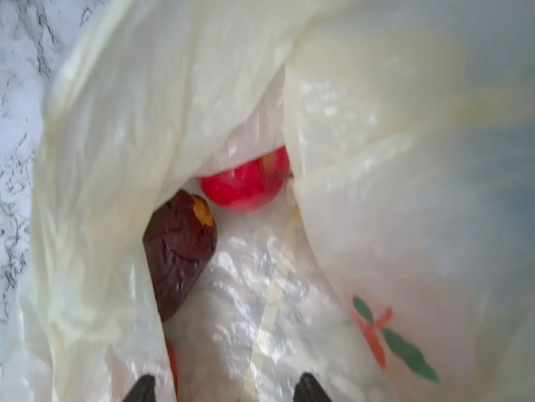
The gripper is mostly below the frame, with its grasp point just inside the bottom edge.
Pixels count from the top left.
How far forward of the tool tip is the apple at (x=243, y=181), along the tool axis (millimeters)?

92 mm

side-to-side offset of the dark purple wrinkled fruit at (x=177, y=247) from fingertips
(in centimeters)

2.8 cm left

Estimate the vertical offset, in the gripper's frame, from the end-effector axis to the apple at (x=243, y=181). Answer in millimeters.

36 mm up

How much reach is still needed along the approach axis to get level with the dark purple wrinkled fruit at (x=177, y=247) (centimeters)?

7.7 cm

